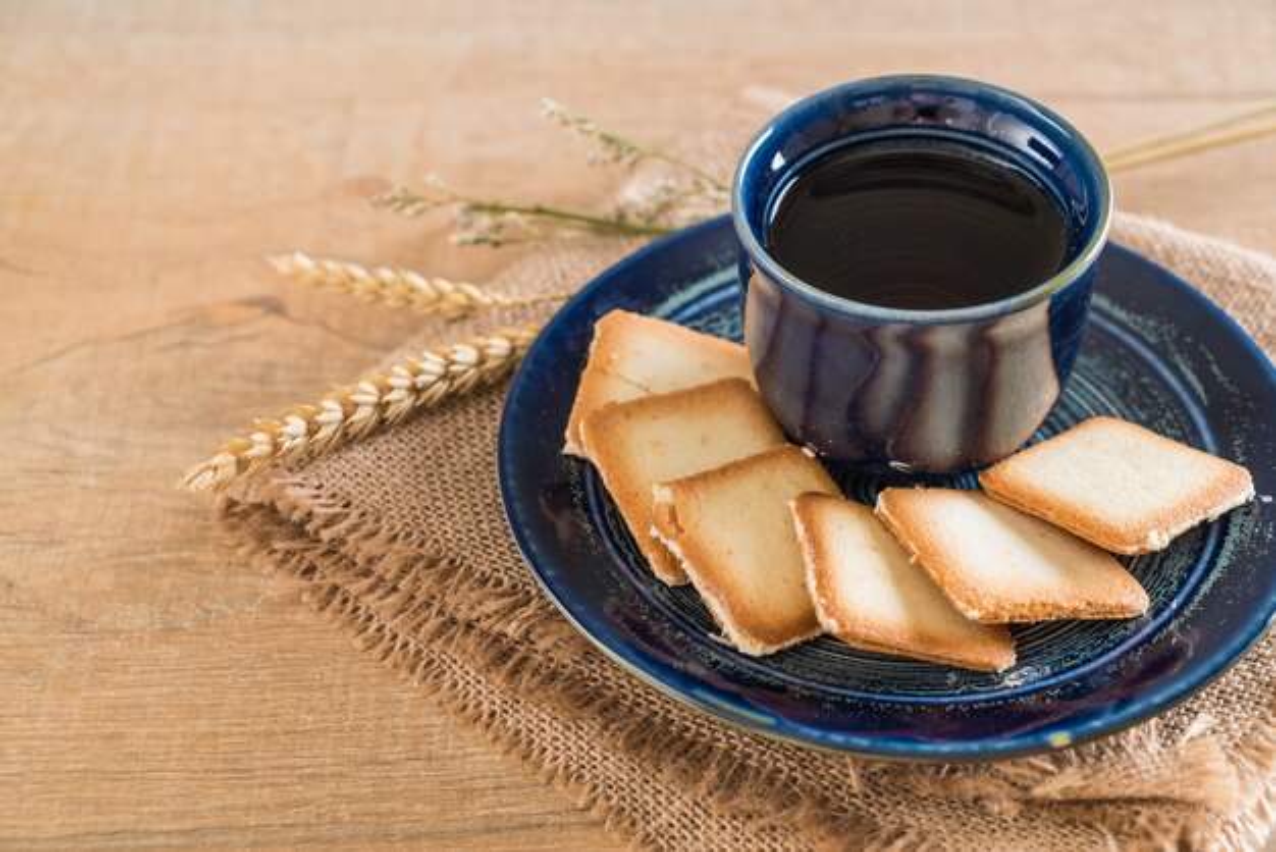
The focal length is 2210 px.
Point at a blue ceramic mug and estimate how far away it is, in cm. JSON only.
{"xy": [895, 349], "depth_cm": 47.1}
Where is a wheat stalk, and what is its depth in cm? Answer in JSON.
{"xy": [365, 404], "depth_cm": 55.4}
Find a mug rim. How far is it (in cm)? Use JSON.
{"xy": [924, 314], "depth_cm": 46.2}
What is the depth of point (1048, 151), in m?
0.50
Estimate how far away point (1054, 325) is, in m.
0.48
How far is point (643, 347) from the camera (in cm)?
54.3
